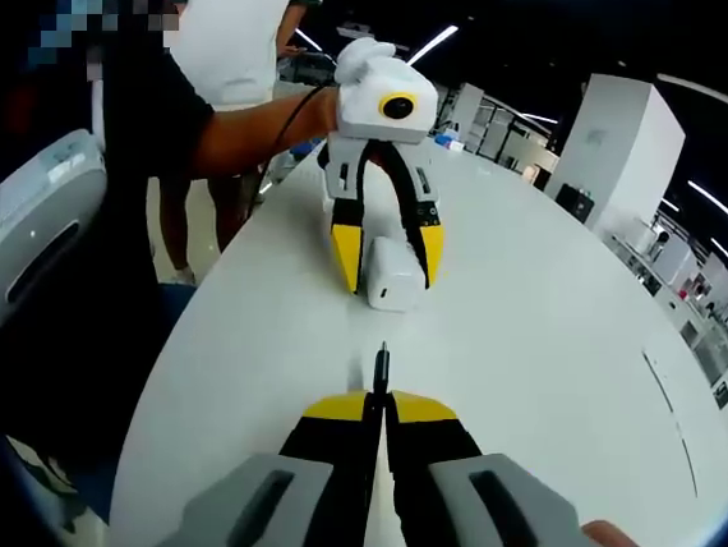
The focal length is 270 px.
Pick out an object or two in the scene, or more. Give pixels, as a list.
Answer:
- plug [383,363]

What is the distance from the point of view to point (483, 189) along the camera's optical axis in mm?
672

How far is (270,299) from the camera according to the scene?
0.174 meters

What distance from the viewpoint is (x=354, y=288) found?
192 millimetres

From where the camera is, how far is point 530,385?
16.4 centimetres

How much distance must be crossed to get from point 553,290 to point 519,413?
234 millimetres

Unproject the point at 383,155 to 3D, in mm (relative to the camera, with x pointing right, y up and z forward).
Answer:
(17, 107, 228)

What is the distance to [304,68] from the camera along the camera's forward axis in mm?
4373

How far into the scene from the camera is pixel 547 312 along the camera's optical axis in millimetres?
253

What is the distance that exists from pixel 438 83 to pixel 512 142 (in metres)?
2.436

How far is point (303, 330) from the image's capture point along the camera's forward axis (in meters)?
0.162

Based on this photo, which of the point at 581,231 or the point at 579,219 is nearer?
the point at 581,231

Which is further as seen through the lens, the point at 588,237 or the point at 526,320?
the point at 588,237

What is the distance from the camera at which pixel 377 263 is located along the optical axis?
18.6 cm

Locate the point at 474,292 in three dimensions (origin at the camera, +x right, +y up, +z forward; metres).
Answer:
(0.106, -0.018, 0.245)

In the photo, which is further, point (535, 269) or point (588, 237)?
point (588, 237)

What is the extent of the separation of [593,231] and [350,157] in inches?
118.25

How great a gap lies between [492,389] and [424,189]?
6.46 inches
